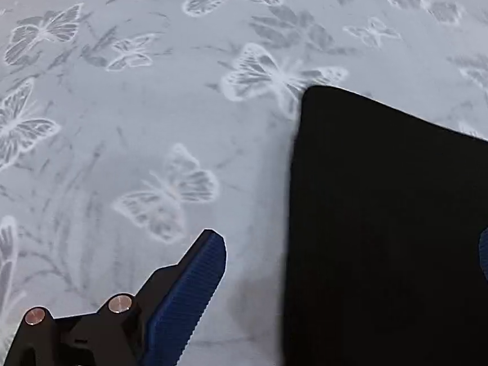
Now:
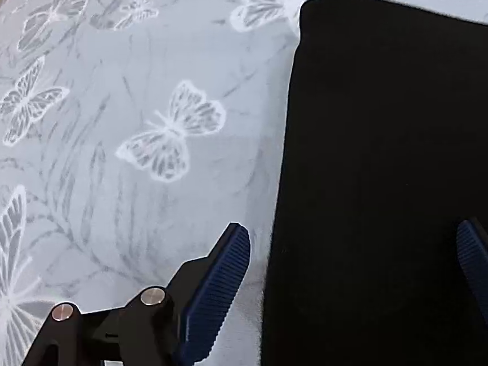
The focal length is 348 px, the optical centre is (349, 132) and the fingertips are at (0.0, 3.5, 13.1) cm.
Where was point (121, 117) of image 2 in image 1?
[116, 170]
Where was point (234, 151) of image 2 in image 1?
[227, 222]
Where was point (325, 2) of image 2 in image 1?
[317, 96]
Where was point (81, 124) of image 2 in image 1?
[75, 168]
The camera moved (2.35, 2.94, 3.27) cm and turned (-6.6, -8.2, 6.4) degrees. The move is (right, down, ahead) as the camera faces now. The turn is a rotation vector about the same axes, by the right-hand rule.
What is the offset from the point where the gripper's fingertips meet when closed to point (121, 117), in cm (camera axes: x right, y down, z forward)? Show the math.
Match in image 1: (116, 170)
Lens distortion: large, but it mostly cancels out here
Corrected for the turn = (116, 170) rotated by (6.6, 8.2, -6.4) degrees = (187, 149)
Parallax in x = 187 - 121 = 66 px
Pixels from centre = 187 - 349 = -162 px
Depth = (focal length * move right - pixels from centre * move ahead) / parallax = (348 * 2.35 - (-162) * 3.27) / 66 = (817.8 - (-529.74)) / 66 = 1347.54 / 66 = 20.4 cm
Right of the camera ~ -15.9 cm
Down from the camera ~ -1.0 cm
From the fingertips = (right, down, depth) - fingertips = (-15.9, -1.0, 20.4) - (0.0, 3.5, 13.1) = (-15.9, -4.5, 7.3) cm
Between the fingers? no
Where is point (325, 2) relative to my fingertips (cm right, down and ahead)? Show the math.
Match in image 1: (317, 96)
Lens distortion: too large to triangulate
Depth ~ 21.9 cm
Right of the camera ~ -1.6 cm
Down from the camera ~ -8.6 cm
From the fingertips = (right, down, depth) - fingertips = (-1.6, -8.6, 21.9) - (0.0, 3.5, 13.1) = (-1.6, -12.1, 8.8) cm
Between the fingers? no
